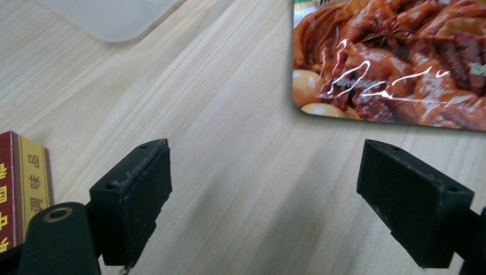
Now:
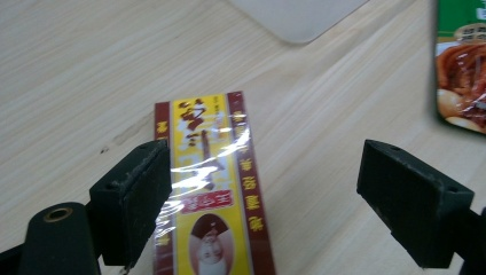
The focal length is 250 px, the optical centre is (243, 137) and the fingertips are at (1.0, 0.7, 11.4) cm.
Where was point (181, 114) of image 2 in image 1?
out of view
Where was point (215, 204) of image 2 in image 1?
out of view
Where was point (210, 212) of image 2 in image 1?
out of view
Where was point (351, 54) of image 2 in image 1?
[195, 43]
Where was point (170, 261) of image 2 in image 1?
out of view
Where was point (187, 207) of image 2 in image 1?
out of view
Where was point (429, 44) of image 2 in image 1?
[288, 13]
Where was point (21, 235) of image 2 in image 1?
out of view
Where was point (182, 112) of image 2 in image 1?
out of view
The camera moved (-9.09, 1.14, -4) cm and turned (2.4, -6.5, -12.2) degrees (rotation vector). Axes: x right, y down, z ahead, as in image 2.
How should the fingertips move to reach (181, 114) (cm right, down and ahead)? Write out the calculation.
Same point in image 1: out of view, so can't triangulate
Estimated depth: about 16.1 cm
Right of the camera = (x - centre x) * depth / focal length = (181 - 243) * 16.1 / 250 = -4.0 cm
Down from the camera = (y - centre y) * depth / focal length = (114 - 137) * 16.1 / 250 = -1.5 cm
From the fingertips = (right, down, depth) - fingertips = (-4.0, -1.5, 16.1) - (1.0, 0.7, 11.4) = (-5.0, -2.2, 4.7) cm
If I closed now, would that point be between the fingertips? no
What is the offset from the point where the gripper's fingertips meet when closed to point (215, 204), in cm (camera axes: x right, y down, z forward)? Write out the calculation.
Same point in image 1: out of view, so can't triangulate
Estimated depth: about 13.6 cm
Right of the camera = (x - centre x) * depth / focal length = (215 - 243) * 13.6 / 250 = -1.5 cm
Down from the camera = (y - centre y) * depth / focal length = (204 - 137) * 13.6 / 250 = 3.6 cm
From the fingertips = (right, down, depth) - fingertips = (-1.5, 3.6, 13.6) - (1.0, 0.7, 11.4) = (-2.5, 2.9, 2.2) cm
If I closed now, would that point be between the fingertips? no
